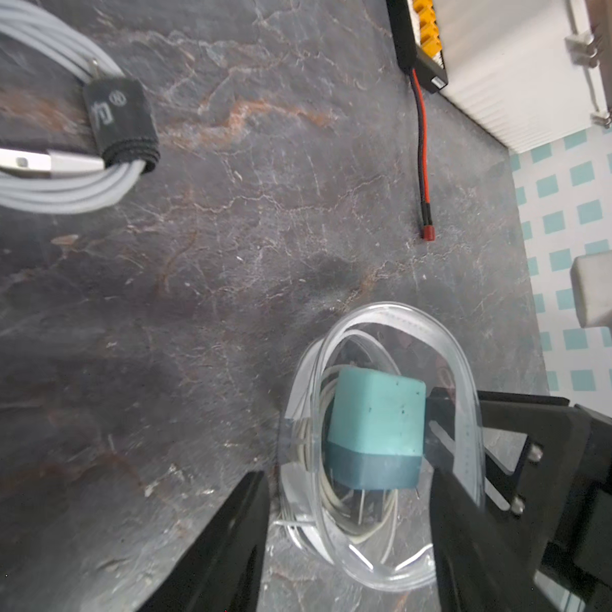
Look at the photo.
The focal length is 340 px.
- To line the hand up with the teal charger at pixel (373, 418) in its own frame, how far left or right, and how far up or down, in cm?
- Right 1.2 cm, then down 2.1 cm
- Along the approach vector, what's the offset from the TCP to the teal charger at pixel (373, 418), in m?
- 0.046 m
